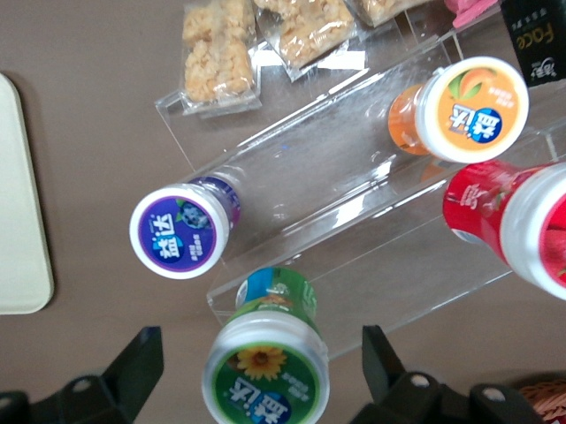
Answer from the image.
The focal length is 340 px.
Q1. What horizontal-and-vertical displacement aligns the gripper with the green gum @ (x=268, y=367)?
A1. Move 0.2 centimetres to the right and 0.8 centimetres down.

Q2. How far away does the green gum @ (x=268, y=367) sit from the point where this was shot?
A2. Looks like 14.0 centimetres.

